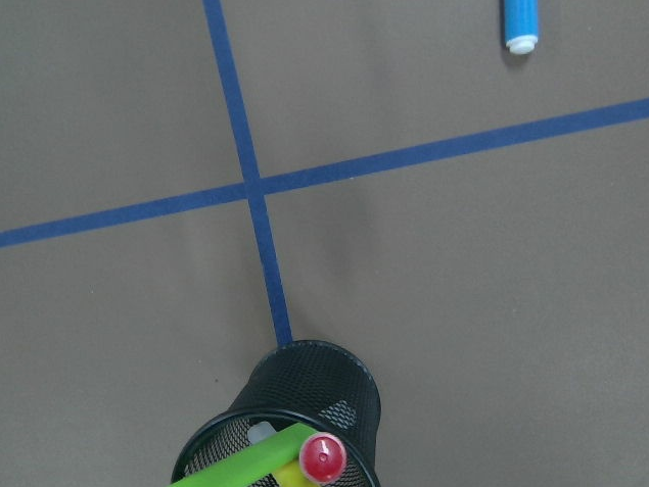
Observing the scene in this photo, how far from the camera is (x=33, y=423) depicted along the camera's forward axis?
0.320 metres

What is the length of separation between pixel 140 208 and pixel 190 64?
3.57 inches

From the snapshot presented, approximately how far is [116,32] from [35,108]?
0.070 metres

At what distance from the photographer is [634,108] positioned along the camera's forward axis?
245 millimetres

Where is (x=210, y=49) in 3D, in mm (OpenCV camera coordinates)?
(-66, -111, 273)

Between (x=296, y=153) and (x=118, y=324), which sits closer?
(x=296, y=153)

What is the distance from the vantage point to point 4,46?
290mm

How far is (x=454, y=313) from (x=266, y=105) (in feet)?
0.527

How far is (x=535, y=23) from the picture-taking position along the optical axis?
0.780 ft

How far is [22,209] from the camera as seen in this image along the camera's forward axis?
11.86 inches

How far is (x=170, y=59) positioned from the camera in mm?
277

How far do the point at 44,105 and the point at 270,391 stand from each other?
22.3 centimetres

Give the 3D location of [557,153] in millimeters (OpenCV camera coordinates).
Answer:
(124, -48, 253)

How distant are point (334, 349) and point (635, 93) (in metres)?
0.212

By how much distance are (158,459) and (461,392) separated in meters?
0.199

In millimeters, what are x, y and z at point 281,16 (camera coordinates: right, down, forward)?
(-24, -126, 265)

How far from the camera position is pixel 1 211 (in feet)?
0.996

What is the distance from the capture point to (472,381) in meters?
0.274

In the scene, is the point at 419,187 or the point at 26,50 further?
the point at 26,50

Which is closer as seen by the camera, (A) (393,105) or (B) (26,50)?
(A) (393,105)

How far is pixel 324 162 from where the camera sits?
0.889ft
